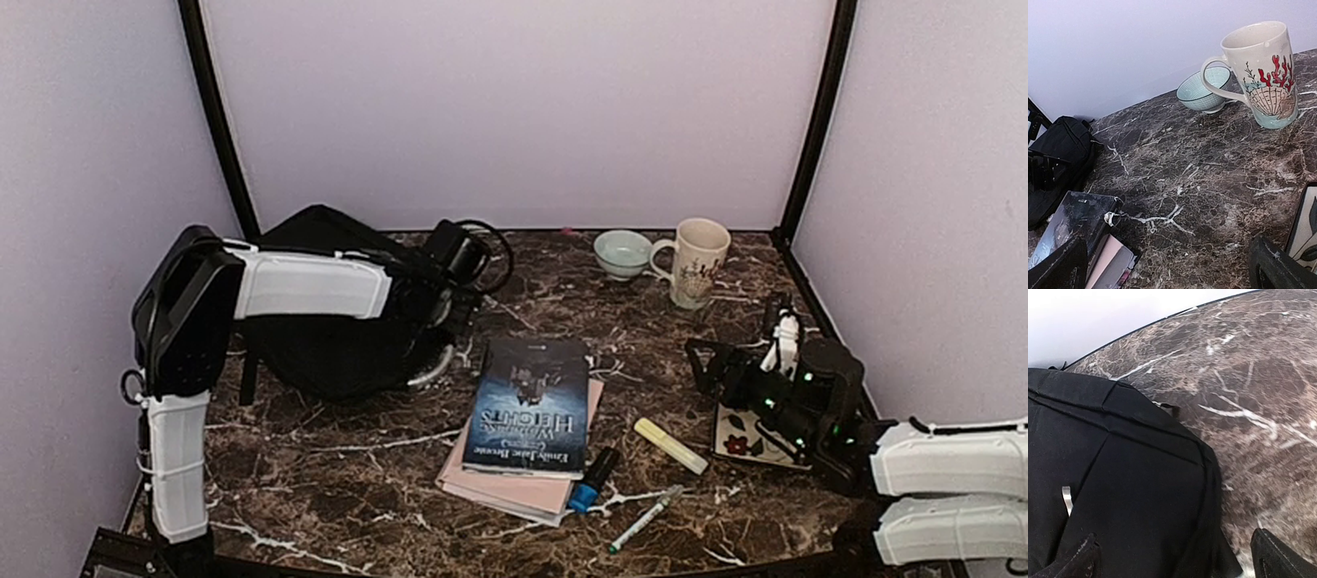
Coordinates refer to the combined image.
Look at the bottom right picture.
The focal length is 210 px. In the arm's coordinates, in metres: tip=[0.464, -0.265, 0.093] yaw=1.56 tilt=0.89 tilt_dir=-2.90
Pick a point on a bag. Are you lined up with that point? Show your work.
Bag: at (1106, 469)
Where the gripper would land if it went straight down: (1195, 537)
Gap right in the image ≈ -0.071 m
Gap up in the image ≈ 0.052 m
Image right, in the arm's axes = (cos(yaw), sin(yaw)) = (cos(1.56), sin(1.56)) = (0.011, 1.000)
Image up, in the arm's axes = (-sin(yaw), cos(yaw)) = (-1.000, 0.011)
Move = gap right × image right + gap up × image up = -0.071 × (0.011, 1.000) + 0.052 × (-1.000, 0.011) = (-0.053, -0.070) m
New position = tip + move = (0.464, -0.265) + (-0.053, -0.070) = (0.411, -0.335) m
Distance to move = √((-0.053)² + (-0.070)²) = 0.088 m
Lined up (within 0.02 m)? 0.088 ≥ 0.02, so no
